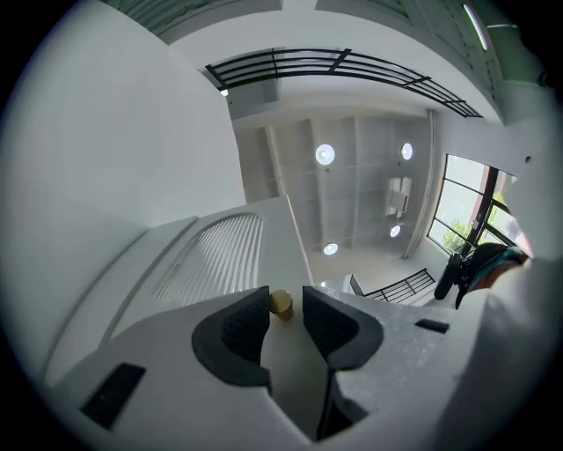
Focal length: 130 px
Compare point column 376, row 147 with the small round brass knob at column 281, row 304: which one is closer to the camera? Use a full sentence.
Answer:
In this photo, of point column 376, row 147 and the small round brass knob at column 281, row 304, the one closer to the camera is the small round brass knob at column 281, row 304.
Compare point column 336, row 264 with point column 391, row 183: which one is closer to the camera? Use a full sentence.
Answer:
In this photo, of point column 336, row 264 and point column 391, row 183, the one closer to the camera is point column 391, row 183.
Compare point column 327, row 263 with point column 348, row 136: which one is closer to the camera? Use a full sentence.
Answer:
In this photo, of point column 327, row 263 and point column 348, row 136, the one closer to the camera is point column 348, row 136.
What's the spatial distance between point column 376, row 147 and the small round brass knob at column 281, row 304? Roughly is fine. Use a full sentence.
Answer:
The distance from point column 376, row 147 to the small round brass knob at column 281, row 304 is 5.3 meters.
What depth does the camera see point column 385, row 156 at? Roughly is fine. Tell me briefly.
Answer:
Point column 385, row 156 is at a depth of 3.7 meters.
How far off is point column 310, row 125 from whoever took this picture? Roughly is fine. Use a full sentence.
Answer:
Point column 310, row 125 lies at roughly 3.4 meters from the camera.
